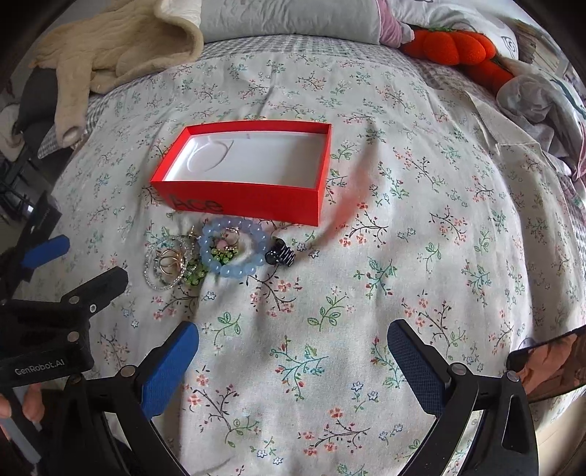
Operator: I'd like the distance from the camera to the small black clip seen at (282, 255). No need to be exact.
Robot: 20 centimetres
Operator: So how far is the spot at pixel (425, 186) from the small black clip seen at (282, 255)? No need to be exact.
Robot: 20 centimetres
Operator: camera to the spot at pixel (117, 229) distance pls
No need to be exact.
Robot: 24 centimetres
